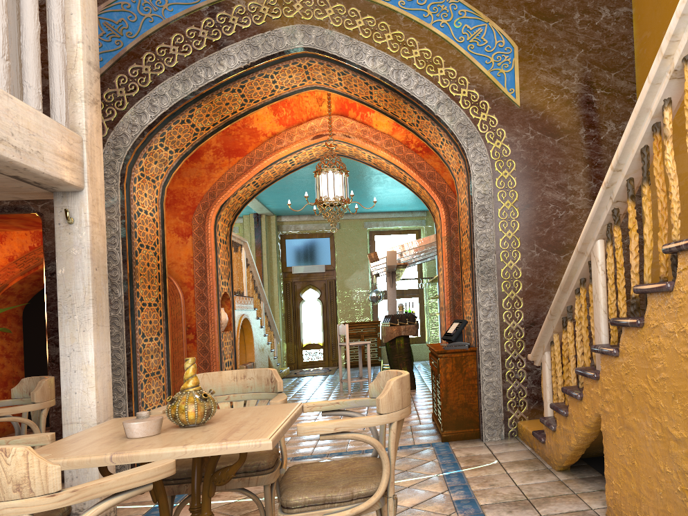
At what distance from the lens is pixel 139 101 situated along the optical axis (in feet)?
22.2

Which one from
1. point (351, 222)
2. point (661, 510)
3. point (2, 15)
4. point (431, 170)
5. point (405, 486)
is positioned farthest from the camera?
point (351, 222)

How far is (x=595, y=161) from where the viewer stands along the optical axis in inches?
257

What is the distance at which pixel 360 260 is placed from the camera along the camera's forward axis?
1762 centimetres

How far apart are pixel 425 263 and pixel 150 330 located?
37.0 ft

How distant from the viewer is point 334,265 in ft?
58.2

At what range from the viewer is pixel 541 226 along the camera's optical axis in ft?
21.3

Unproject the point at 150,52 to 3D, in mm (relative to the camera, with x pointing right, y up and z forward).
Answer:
(-1953, 2104, 6912)

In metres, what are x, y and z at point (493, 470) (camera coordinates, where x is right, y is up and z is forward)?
(1.36, -1.93, 5.09)

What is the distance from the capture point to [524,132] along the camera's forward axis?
6.60 m

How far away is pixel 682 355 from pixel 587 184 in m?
4.31

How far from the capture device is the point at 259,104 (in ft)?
25.6

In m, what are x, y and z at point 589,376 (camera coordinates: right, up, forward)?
(1.69, -0.82, 3.81)

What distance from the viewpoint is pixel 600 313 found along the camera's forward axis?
381 cm

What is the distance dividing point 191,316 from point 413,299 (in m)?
8.75

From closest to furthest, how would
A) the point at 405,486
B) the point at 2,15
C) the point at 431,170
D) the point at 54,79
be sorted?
the point at 2,15 → the point at 54,79 → the point at 405,486 → the point at 431,170

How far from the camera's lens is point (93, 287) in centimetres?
458

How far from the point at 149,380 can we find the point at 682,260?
5.97 metres

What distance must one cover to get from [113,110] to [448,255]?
16.5 ft

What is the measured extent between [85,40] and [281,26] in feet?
8.43

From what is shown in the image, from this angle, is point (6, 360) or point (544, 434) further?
point (6, 360)

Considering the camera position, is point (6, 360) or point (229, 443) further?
point (6, 360)
